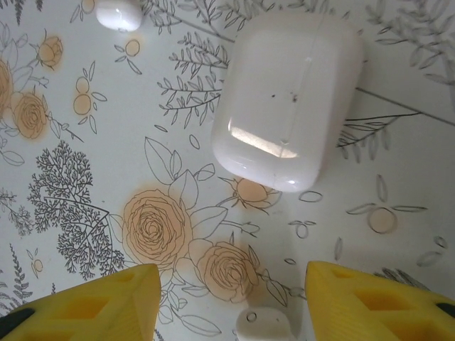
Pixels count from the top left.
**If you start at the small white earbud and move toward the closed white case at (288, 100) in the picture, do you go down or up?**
up

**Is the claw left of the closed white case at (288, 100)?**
yes

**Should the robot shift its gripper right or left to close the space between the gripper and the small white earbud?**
right

